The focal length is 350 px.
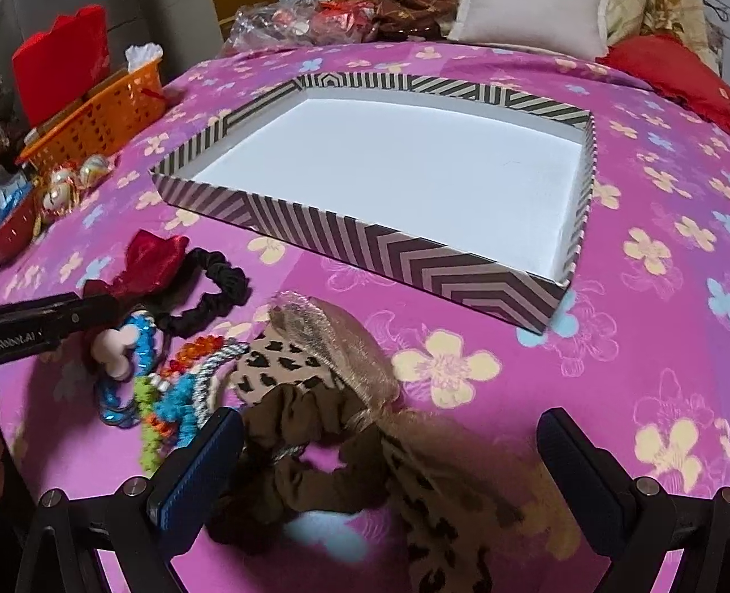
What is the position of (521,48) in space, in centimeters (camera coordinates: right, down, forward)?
(36.2, -60.3, 61.9)

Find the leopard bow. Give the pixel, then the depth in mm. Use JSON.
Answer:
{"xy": [325, 358], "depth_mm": 122}

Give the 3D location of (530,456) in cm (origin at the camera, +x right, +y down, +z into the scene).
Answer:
(6.5, 6.3, 11.6)

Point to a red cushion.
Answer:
(682, 75)

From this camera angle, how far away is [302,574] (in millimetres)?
100

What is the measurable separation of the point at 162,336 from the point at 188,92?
0.647 metres

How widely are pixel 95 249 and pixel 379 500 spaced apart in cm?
33.5

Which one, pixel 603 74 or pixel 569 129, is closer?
pixel 569 129

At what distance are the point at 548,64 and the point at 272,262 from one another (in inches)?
19.49

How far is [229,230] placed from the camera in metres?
0.235

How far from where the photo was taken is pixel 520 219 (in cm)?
19.8

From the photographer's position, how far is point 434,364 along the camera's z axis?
0.489ft

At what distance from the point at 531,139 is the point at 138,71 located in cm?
62.8

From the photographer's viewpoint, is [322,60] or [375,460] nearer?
[375,460]

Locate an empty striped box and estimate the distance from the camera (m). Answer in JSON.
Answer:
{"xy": [382, 245], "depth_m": 0.160}

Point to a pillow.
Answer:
(529, 7)

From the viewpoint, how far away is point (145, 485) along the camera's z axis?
0.063m

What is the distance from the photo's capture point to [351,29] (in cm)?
71.3

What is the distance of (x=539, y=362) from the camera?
0.141 m

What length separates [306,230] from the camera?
0.186m

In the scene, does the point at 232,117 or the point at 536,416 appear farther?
the point at 232,117
